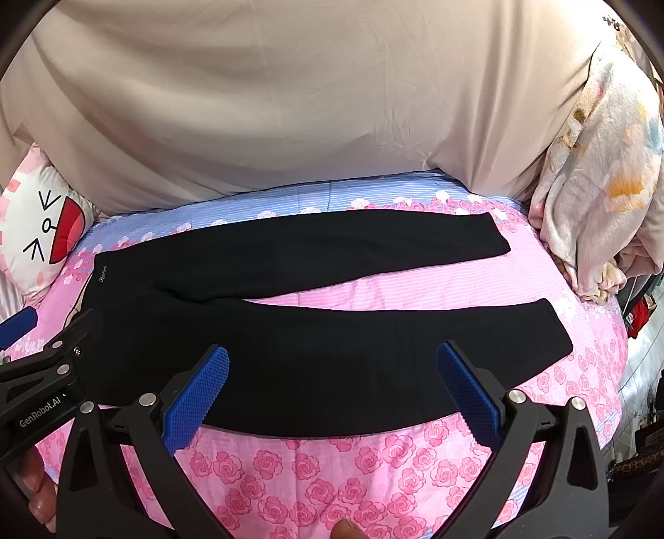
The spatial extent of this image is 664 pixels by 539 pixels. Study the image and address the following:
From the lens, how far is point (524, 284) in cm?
40.8

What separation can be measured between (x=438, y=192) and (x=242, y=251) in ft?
1.482

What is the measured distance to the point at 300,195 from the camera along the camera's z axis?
0.545 metres

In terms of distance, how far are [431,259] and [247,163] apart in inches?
15.11

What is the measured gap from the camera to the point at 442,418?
0.894ft

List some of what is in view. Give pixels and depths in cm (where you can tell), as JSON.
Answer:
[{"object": "beige cloth", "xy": [311, 104], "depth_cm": 32.8}, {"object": "pants", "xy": [316, 344], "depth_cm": 35.0}, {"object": "floral blanket", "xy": [602, 187]}]

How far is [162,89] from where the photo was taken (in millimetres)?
268

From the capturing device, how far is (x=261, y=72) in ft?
0.881

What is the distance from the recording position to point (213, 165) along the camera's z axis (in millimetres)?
429

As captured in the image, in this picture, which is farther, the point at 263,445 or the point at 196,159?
the point at 196,159

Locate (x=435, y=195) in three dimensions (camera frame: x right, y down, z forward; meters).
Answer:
(0.243, -0.176, 0.542)

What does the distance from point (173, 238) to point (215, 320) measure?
0.244 meters

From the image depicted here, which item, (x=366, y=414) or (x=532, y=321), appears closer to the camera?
(x=366, y=414)

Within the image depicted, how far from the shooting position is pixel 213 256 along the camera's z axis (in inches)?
17.53

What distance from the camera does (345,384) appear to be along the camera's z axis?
0.310m

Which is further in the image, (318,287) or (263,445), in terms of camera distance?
(318,287)

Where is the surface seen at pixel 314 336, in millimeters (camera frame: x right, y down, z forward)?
(-25, 94, 358)

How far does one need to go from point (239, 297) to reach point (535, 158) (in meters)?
0.699
